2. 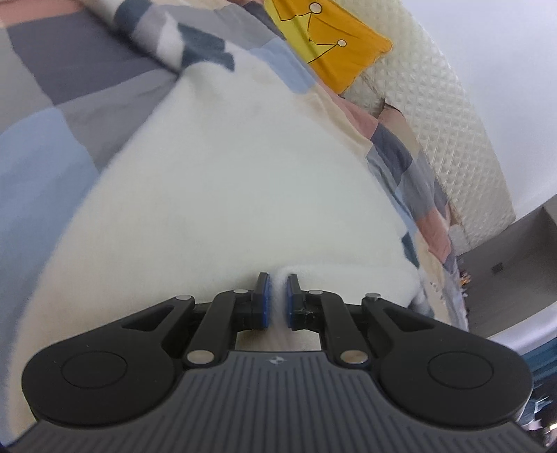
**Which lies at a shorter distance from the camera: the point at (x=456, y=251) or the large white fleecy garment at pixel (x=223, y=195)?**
The large white fleecy garment at pixel (x=223, y=195).

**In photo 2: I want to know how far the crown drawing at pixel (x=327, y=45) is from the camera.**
About 72.7 cm from the camera.

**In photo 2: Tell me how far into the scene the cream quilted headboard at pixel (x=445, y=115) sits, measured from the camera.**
Around 88.9 cm.

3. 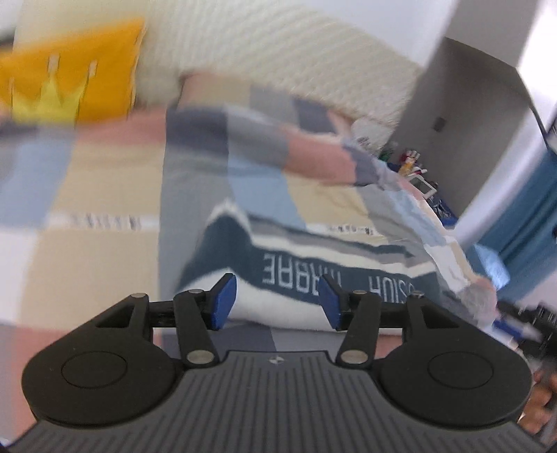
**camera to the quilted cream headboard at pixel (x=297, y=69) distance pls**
The camera is 85.7 cm from the quilted cream headboard at pixel (x=297, y=69).

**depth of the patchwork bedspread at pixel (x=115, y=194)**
Approximately 44.9 cm.

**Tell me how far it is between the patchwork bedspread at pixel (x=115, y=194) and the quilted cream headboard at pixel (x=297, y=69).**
I get 75.8 cm.

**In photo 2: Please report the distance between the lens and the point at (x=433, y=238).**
About 82.2 cm.

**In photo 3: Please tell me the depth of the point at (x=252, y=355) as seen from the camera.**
It's 6.1 cm away.

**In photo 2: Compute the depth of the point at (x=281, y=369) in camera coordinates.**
Looks like 5.7 cm.

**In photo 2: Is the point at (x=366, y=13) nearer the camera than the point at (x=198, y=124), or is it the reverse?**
the point at (x=198, y=124)

